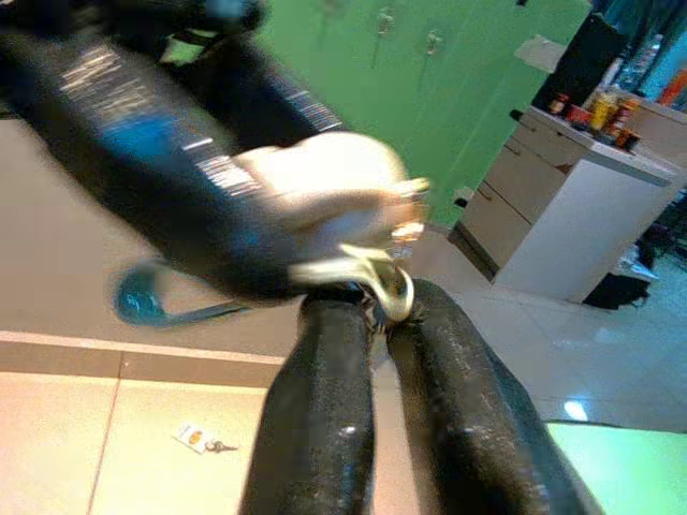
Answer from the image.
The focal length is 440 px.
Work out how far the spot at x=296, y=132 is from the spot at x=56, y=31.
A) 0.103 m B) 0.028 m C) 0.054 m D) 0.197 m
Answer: C
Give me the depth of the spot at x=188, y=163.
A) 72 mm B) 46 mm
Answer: A
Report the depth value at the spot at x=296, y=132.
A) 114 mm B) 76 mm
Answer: A
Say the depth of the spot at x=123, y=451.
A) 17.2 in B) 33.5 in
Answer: B
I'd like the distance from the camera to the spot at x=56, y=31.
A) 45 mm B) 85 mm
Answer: B
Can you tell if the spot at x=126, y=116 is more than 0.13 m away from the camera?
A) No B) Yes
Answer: A
